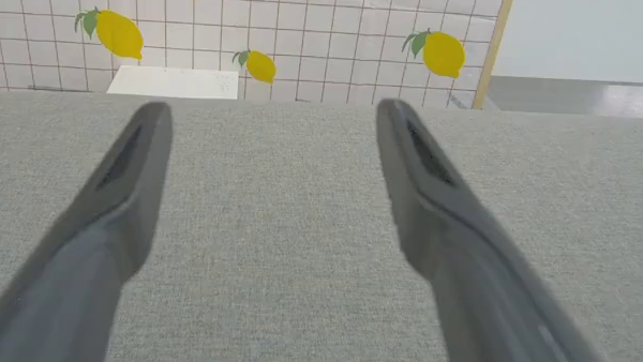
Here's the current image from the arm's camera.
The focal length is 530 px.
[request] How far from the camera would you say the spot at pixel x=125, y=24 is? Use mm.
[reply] Its depth is about 864 mm.
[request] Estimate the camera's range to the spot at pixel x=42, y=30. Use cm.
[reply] The spot at pixel x=42, y=30 sits about 85 cm away.
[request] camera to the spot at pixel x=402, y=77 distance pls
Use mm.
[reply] That's 998 mm.
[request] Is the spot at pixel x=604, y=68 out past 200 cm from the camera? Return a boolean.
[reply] false
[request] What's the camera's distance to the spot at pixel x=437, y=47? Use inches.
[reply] About 38 in.
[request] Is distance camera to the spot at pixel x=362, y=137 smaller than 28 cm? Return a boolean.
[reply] false
